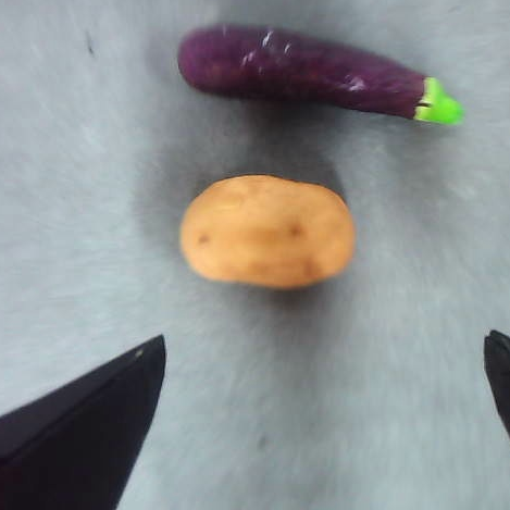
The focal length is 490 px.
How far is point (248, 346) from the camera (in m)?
0.298
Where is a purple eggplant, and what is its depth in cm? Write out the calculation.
Pixel: (308, 74)
Edges: (178, 52), (442, 86)
Apparent size = √((442 − 178)² + (86 − 52)²) = 266 px
Actual size ≈ 16.1 cm
Depth = focal length × actual size ÷ apparent size = 490 × 16.1 ÷ 266 = 29.7 cm
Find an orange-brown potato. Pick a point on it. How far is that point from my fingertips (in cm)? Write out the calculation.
Where the fingertips would meet: pixel (325, 349), depth ≈ 13.3 cm
Orange-brown potato: pixel (269, 231), depth ≈ 25.4 cm
Ahead = object depth − fingertip depth = 25.4 − 13.3 = 12.1 cm
Right of the fingertips ≈ -2.9 cm
Down from the fingertips ≈ -3.6 cm
Distance = √(ahead² + right² + down²) = √(12.1² + (-2.9)² + (-3.6)²) = 13.0 cm
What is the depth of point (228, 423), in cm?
29.1
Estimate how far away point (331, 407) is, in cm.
29.4
